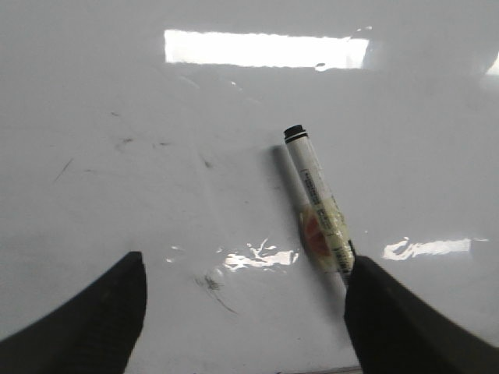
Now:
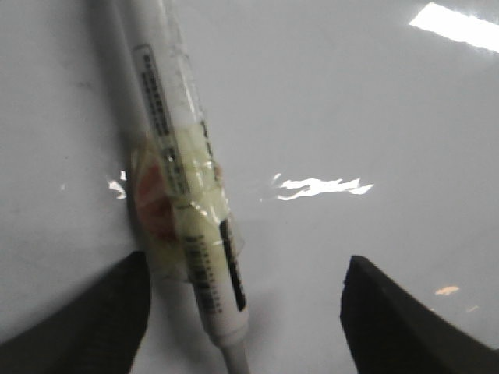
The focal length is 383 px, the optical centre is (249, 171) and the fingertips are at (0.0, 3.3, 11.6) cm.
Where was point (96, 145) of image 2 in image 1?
[284, 213]
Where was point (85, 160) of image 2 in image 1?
[281, 220]
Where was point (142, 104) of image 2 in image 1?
[304, 192]
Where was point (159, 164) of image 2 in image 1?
[316, 217]
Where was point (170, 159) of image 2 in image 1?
[321, 214]
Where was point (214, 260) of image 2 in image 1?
[348, 258]
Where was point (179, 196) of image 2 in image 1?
[327, 230]
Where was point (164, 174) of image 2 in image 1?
[319, 221]
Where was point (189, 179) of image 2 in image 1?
[331, 221]
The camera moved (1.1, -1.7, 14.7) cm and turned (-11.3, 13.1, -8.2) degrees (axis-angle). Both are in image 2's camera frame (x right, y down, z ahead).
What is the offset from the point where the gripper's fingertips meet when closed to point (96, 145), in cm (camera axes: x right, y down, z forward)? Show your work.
Match in image 1: (284, 213)
Lens distortion: small
Corrected for the turn = (284, 213) rotated by (11.3, -13.1, 8.2) degrees = (195, 135)
Shift in x = 195 - 96 = 99 px
Pixels from centre = 195 - 249 = -54 px
Depth = (focal length × move right - pixels from centre × move ahead) / shift = (383 × 1.1 - (-54) × 14.7) / 99 = (421.3 - (-793.8)) / 99 = 1215.1 / 99 = 12.3 cm
Right of the camera = (x - centre x) × depth / focal length = (96 - 249) × 12.3 / 383 = -4.9 cm
Down from the camera = (y - centre y) × depth / focal length = (145 - 171) × 12.3 / 383 = -0.8 cm
Offset = (right, down, depth) - fingertips = (-4.9, -0.8, 12.3) - (0.0, 3.3, 11.6) = (-4.9, -4.1, 0.7) cm
Between the fingers? no
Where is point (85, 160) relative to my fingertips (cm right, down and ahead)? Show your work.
Match in image 1: (281, 220)
Lens distortion: small
Corrected for the turn = (281, 220) rotated by (11.3, -13.1, 8.2) degrees = (191, 142)
Shift in x = 191 - 85 = 106 px
Pixels from centre = 191 - 249 = -58 px
Depth = (focal length × move right - pixels from centre × move ahead) / shift = (383 × 1.1 - (-58) × 14.7) / 106 = (421.3 - (-852.6)) / 106 = 1273.9 / 106 = 12.0 cm
Right of the camera = (x - centre x) × depth / focal length = (85 - 249) × 12.0 / 383 = -5.1 cm
Down from the camera = (y - centre y) × depth / focal length = (160 - 171) × 12.0 / 383 = -0.3 cm
Offset = (right, down, depth) - fingertips = (-5.1, -0.3, 12.0) - (0.0, 3.3, 11.6) = (-5.1, -3.6, 0.4) cm
Between the fingers? no
